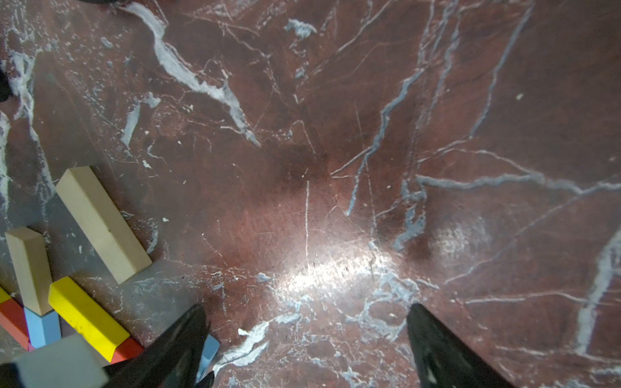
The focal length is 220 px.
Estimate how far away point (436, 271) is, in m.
0.116
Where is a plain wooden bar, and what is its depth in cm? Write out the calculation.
Position in the image: (93, 210)
Endpoints: (66, 170), (135, 273)
Size in the image = √((135 - 66)² + (273 - 170)²) = 124 px
True size ≈ 9.0 cm
Depth = focal length · true size / size in the image = 220 · 9.0 / 124 = 16.0 cm
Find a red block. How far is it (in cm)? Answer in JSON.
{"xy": [130, 349], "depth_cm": 21.4}
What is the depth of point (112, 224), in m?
0.172
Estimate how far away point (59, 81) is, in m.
0.166
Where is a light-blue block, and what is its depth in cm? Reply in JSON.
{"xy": [212, 345], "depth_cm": 18.3}
